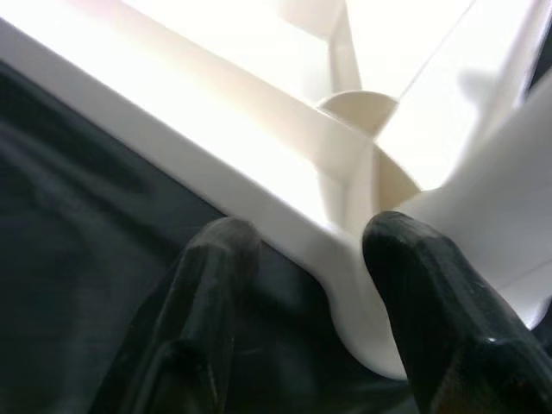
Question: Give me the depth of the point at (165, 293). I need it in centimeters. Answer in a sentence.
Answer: From the lens, the point at (165, 293) is about 6.3 centimeters away.

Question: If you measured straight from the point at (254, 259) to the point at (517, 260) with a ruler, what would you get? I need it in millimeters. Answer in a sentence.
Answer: The distance separating the point at (254, 259) and the point at (517, 260) is roughly 63 millimeters.

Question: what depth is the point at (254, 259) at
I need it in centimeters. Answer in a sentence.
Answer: The depth of the point at (254, 259) is 8.9 centimeters.

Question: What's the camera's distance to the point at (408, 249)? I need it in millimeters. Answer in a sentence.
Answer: The camera is separated from the point at (408, 249) by 75 millimeters.

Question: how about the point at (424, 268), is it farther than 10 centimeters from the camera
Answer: no

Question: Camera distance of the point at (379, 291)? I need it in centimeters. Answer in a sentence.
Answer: Relative to the camera, the point at (379, 291) sits at a depth of 8.6 centimeters.

